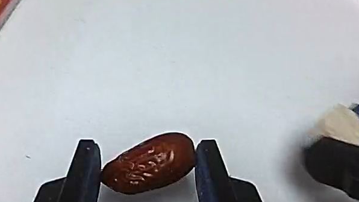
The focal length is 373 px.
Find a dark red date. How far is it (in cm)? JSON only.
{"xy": [148, 170], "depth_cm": 11.8}
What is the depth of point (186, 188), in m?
0.147
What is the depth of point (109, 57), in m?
0.194
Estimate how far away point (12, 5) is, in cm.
20.9
